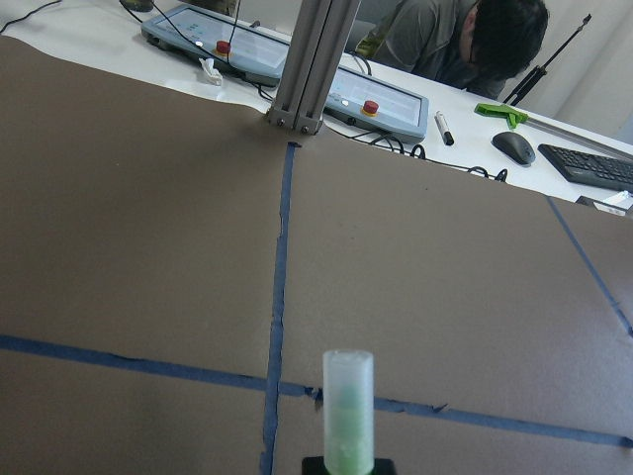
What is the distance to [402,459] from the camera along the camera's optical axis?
313 mm

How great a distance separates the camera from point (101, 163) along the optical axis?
0.445 m

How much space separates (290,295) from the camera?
1.292 feet

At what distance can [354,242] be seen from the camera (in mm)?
474

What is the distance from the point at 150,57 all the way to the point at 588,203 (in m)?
0.851

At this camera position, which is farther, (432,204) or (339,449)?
(432,204)

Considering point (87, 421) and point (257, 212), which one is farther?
point (257, 212)

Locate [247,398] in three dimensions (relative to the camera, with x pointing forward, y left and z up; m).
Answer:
(0.312, 0.047, -0.107)

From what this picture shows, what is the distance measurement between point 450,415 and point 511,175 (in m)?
0.743

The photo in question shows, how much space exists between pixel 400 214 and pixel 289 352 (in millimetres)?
252

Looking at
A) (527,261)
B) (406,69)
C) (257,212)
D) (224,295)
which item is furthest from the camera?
(406,69)

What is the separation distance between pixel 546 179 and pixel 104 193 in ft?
3.033

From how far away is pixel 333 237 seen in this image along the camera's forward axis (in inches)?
18.52

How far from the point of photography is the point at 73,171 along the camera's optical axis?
16.76 inches

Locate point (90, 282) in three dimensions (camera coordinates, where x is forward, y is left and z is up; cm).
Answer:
(34.3, 16.9, -3.2)

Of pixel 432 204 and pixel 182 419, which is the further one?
pixel 432 204

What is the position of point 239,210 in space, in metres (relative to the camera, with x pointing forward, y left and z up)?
(0.457, 0.077, 0.030)

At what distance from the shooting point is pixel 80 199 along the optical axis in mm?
402

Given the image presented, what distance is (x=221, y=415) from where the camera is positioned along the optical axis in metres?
0.298

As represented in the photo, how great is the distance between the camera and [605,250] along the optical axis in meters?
0.630

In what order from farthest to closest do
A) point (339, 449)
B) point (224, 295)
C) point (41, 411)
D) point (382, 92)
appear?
point (382, 92) → point (224, 295) → point (41, 411) → point (339, 449)

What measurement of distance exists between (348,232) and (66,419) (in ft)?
0.996

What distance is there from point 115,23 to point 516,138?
35.75 inches
